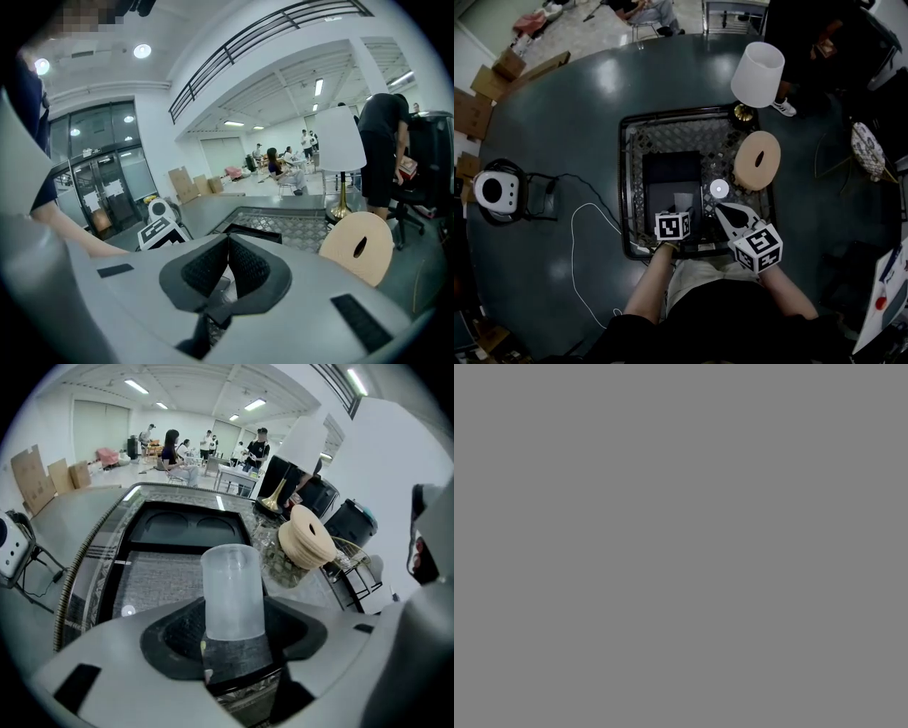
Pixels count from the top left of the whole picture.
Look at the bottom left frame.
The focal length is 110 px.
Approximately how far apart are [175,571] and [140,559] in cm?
6.4

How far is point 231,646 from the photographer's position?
115 millimetres

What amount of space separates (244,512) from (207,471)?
157.92 inches

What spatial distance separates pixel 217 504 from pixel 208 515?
15.3cm

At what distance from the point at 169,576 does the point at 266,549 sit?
241 millimetres

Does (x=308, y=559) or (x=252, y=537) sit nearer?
(x=308, y=559)

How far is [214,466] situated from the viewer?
3.316 meters

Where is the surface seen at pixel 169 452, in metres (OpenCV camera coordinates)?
(-0.882, -1.415, 1.285)

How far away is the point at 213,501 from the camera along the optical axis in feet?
1.258

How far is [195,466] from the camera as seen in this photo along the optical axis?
5.651 ft

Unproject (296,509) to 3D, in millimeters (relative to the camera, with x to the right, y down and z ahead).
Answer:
(211, -112, 293)

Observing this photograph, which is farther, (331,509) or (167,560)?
(331,509)

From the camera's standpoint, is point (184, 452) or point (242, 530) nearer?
point (242, 530)

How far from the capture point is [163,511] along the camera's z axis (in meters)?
0.216

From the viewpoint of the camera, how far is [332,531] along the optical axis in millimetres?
1189

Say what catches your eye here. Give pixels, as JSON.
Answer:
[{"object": "cup", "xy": [232, 591]}]

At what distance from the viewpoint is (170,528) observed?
195mm

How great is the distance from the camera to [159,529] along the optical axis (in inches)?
7.25
